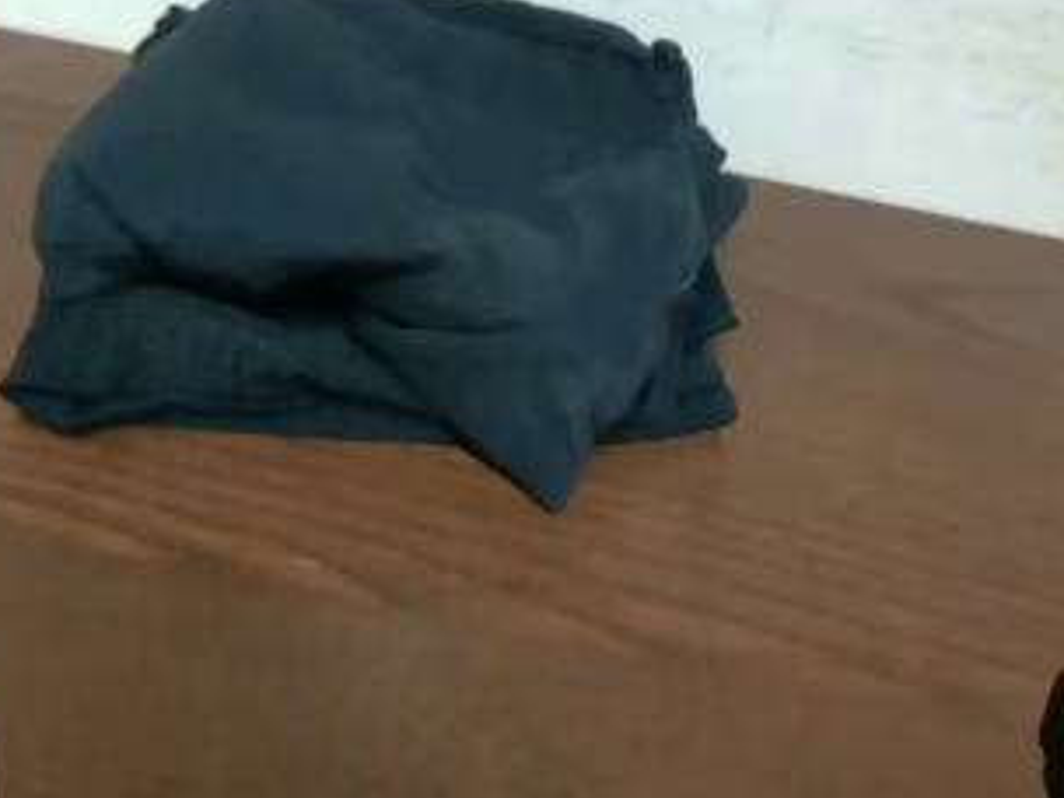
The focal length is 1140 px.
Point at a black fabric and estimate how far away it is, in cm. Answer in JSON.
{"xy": [390, 204], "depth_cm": 34.6}
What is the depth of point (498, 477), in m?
0.371
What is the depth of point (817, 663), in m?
0.326
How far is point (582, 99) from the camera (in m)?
0.466
